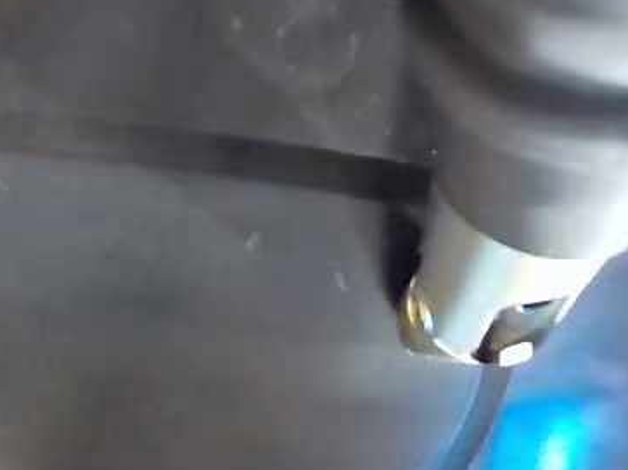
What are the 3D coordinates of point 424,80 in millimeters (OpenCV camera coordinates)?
(14, -20, 64)

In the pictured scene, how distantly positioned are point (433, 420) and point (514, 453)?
0.022 metres

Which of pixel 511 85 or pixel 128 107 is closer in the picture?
pixel 511 85

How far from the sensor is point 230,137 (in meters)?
0.108

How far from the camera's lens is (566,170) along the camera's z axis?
0.056 meters

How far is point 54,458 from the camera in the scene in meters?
0.126

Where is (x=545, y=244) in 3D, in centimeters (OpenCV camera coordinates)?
(3.1, 0.1, 6.8)

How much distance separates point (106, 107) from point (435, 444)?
0.103 m

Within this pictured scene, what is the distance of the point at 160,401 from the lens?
0.401 ft

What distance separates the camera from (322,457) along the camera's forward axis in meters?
0.125

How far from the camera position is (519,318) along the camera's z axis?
3.41 inches

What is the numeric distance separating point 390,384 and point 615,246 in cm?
6.4

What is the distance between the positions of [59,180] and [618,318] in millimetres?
125

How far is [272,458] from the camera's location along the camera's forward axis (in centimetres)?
12.5

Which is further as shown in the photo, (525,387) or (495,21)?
(525,387)

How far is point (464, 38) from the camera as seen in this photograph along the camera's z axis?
0.058 metres

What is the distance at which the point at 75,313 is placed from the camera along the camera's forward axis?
4.64 inches

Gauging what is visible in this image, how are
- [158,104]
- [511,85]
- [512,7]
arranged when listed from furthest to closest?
[158,104] → [512,7] → [511,85]

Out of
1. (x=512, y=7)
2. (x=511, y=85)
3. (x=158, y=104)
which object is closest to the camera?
(x=511, y=85)

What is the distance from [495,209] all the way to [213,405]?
0.082 metres

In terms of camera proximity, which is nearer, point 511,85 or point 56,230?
point 511,85

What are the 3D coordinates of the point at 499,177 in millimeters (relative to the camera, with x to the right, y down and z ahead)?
(23, -7, 62)

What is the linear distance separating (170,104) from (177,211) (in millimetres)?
22
